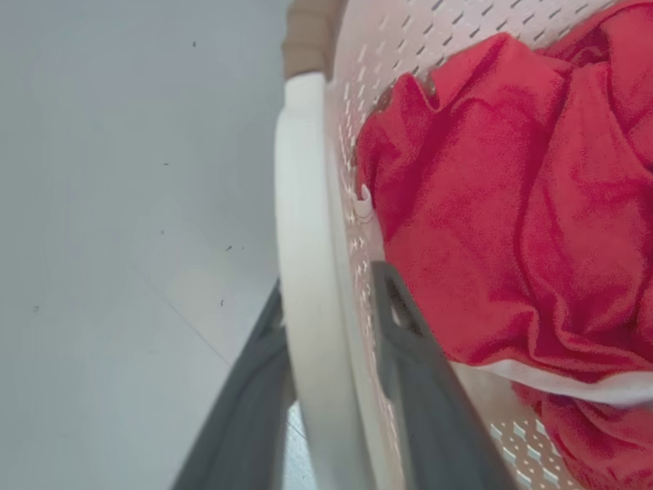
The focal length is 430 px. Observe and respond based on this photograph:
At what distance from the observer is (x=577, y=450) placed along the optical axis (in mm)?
163

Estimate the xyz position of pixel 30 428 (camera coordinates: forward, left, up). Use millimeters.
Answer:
(241, 161, -100)

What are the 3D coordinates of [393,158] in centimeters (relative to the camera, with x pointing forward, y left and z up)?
(19.5, -3.1, 4.1)

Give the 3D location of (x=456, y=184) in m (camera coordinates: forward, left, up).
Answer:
(0.190, -0.059, 0.028)

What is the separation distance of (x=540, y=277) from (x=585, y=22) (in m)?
0.115

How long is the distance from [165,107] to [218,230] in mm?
70

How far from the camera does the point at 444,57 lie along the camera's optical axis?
0.570 feet

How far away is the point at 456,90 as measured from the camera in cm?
18.1

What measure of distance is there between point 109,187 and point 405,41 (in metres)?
0.167

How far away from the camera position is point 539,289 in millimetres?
184

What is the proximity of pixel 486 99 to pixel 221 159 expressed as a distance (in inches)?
5.28

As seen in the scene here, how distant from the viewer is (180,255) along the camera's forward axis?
22.8 cm

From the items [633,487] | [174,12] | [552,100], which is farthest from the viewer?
[174,12]

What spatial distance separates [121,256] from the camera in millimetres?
229

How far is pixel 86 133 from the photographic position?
0.221 metres

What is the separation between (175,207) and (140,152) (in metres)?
0.034

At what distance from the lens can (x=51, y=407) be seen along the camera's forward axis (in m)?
0.239

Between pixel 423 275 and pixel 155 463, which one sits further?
pixel 155 463

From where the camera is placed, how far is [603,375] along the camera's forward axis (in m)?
0.162

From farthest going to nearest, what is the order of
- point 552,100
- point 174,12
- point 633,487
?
1. point 174,12
2. point 552,100
3. point 633,487

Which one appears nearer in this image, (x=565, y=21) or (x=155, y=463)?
(x=565, y=21)
